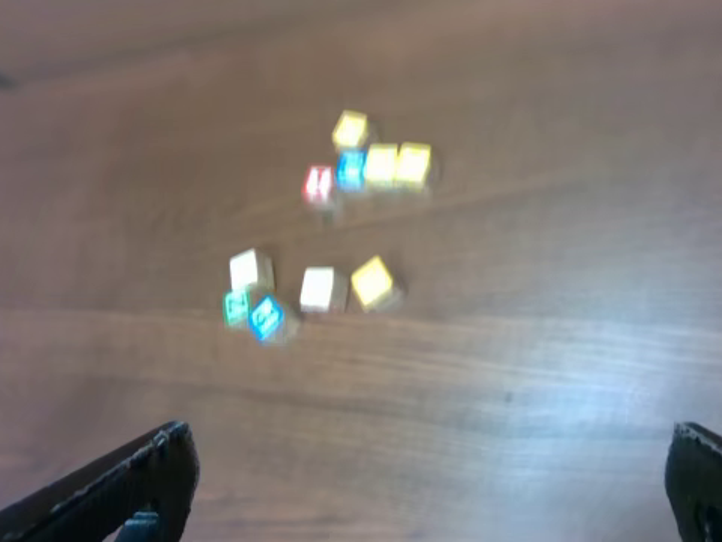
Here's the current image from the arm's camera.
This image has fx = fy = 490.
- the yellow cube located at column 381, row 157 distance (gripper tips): 38.9 cm
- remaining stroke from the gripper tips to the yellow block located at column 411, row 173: 36.0 cm
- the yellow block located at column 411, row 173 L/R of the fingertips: left
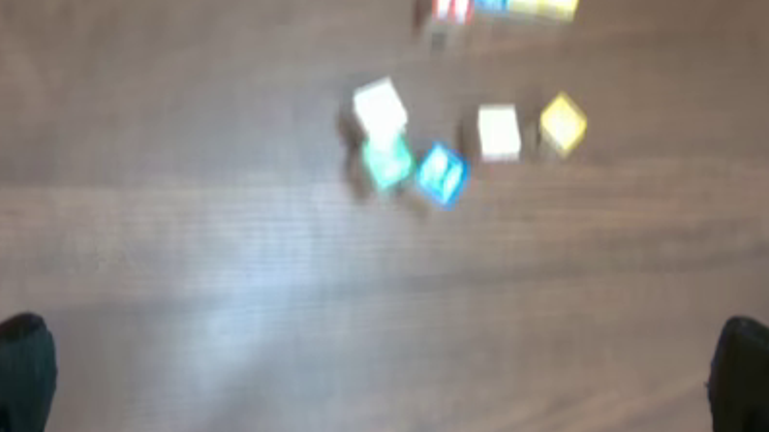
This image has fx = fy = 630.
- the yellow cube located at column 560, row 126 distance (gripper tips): 38.5 cm
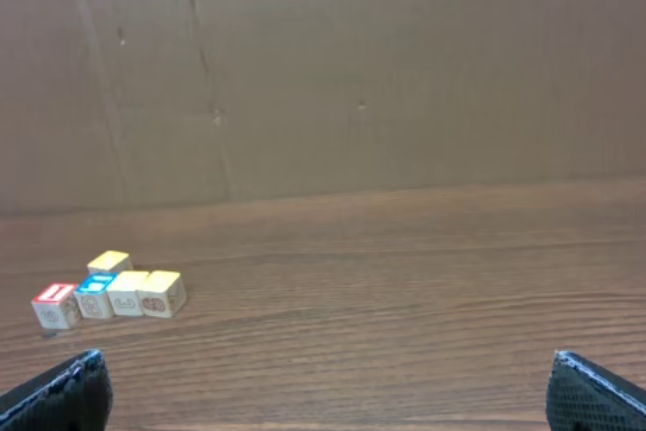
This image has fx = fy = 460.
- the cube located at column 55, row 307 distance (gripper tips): 39.9 cm
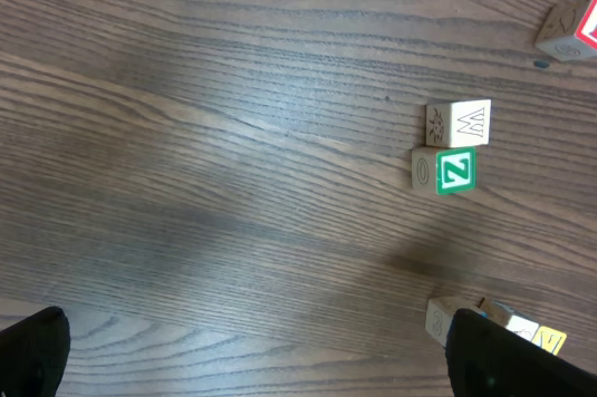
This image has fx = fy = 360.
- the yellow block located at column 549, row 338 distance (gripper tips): 32.7 cm
